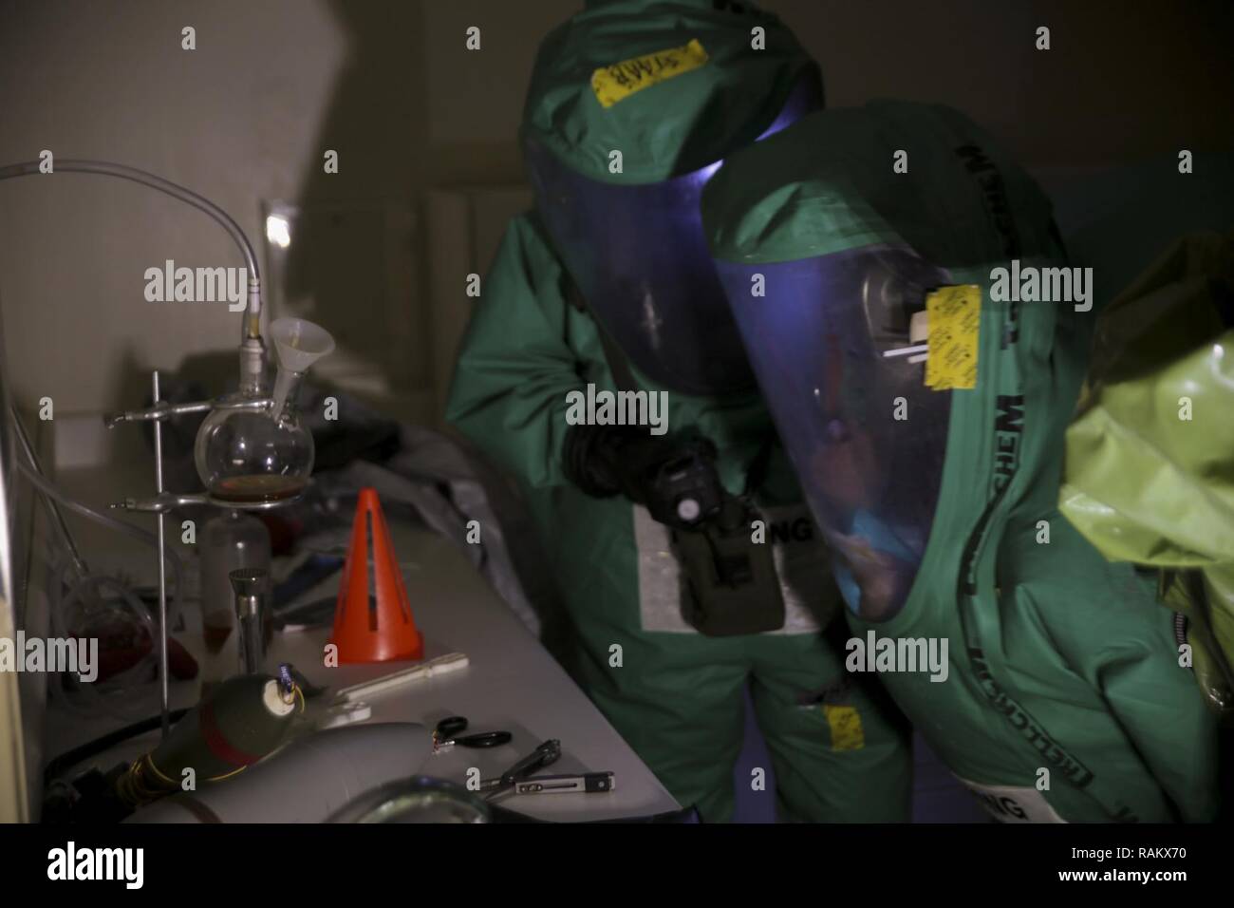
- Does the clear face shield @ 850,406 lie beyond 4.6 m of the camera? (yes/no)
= no
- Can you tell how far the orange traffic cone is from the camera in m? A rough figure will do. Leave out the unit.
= 2.2
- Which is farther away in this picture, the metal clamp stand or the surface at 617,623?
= surface at 617,623
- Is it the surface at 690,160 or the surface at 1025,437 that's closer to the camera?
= surface at 1025,437
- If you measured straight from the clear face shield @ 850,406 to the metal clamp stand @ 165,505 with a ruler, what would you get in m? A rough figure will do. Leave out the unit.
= 0.7
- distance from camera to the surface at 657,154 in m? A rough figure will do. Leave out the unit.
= 2.3
